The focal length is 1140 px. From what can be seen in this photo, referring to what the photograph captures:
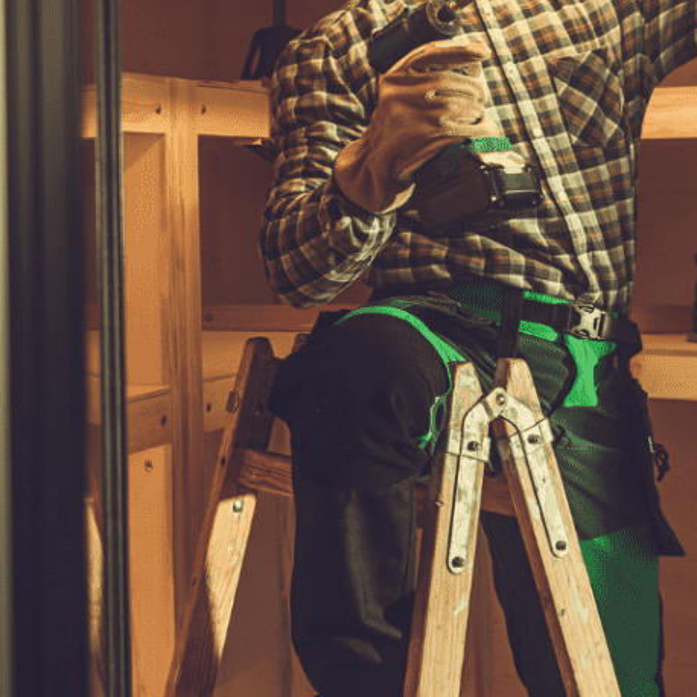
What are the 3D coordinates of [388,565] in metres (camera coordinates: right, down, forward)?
(0.04, 0.23, 1.30)

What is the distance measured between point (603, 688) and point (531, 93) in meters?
0.69

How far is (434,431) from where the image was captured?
1.31 m

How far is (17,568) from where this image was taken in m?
0.47

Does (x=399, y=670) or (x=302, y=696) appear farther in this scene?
(x=302, y=696)

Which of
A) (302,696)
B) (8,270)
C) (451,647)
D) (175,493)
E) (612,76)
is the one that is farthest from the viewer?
(302,696)

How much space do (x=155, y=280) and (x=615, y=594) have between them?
77cm

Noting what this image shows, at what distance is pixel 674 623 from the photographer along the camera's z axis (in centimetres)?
237

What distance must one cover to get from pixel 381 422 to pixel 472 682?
4.17 feet

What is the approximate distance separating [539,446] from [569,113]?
447 millimetres

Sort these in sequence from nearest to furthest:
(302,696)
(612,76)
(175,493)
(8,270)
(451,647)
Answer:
(8,270) < (451,647) < (612,76) < (175,493) < (302,696)

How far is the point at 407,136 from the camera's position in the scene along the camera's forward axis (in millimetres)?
1264

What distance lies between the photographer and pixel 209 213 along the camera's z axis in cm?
250

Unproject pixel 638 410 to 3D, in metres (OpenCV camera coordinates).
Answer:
(0.36, 0.07, 1.45)

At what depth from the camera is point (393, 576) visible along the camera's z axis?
1.30m

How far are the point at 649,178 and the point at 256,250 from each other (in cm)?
87

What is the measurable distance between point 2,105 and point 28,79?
0.02 meters

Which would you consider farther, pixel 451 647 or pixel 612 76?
pixel 612 76

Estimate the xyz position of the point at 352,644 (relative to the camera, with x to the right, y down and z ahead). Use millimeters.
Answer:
(2, 317, 1297)

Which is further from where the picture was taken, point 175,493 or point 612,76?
point 175,493

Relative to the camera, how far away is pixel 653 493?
1444mm

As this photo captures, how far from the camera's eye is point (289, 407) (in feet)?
4.42

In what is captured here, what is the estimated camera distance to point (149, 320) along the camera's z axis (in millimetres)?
1724
